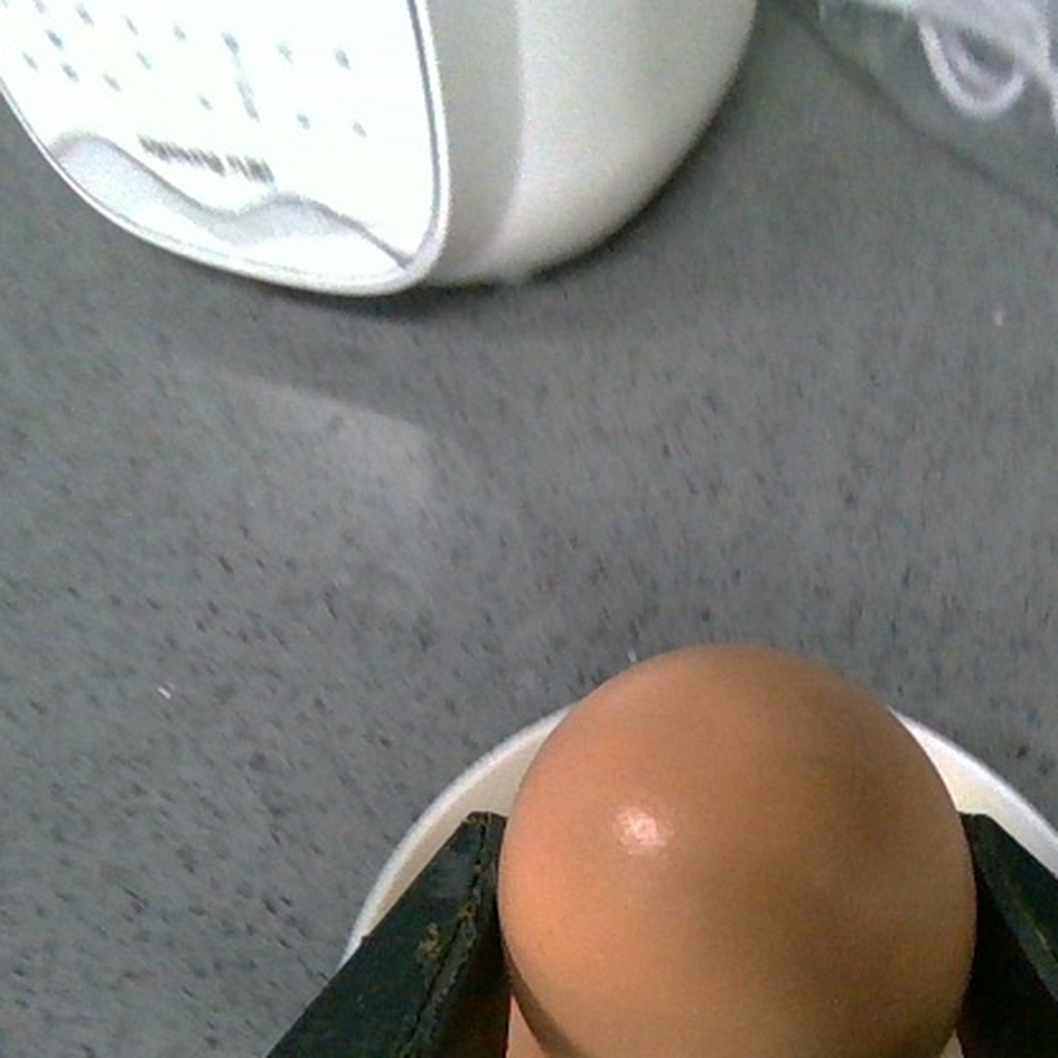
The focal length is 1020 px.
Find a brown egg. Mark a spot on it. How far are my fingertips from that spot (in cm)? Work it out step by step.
Where the fingertips would meet: pixel (702, 849), depth ≈ 10.0 cm
Brown egg: pixel (741, 901), depth ≈ 7.6 cm
Ahead = object depth - fingertip depth = 7.6 - 10.0 = -2.4 cm
Right of the fingertips ≈ 0.1 cm
Down from the fingertips ≈ -0.1 cm
Total distance = sqrt(ahead^2 + right^2 + down^2) = sqrt((-2.4)^2 + 0.1^2 + (-0.1)^2) = 2.4 cm
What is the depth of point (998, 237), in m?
0.329
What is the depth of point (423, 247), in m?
0.268
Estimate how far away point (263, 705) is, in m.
0.236
